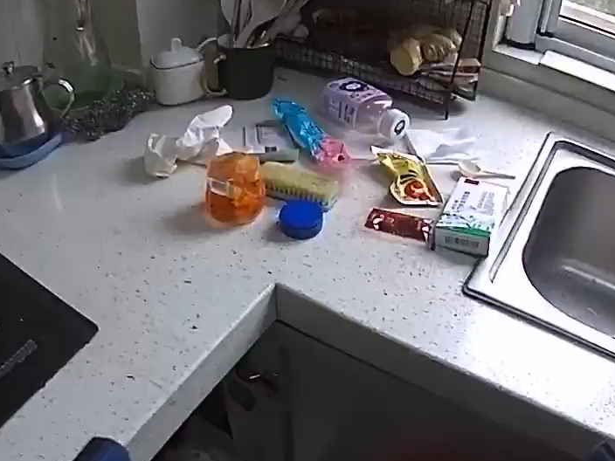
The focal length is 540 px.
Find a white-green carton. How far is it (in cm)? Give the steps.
Pixel: (470, 215)
Endpoints: (442, 211), (495, 224)
Size in the image = √((495 - 442)² + (224 - 211)²) = 55 px
Physical size ≈ 5.5 cm
Distance = focal length × physical size / size in the image = 540 × 5.5 / 55 = 54.0 cm
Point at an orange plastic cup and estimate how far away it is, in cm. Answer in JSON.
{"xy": [232, 189], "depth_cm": 50.4}
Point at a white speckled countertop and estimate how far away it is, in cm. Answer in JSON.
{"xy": [134, 300], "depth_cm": 45.5}
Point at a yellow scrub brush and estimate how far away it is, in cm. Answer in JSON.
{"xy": [300, 181], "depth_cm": 55.9}
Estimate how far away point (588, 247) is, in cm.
78.7
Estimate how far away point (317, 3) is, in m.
0.845
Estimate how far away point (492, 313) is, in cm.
47.7
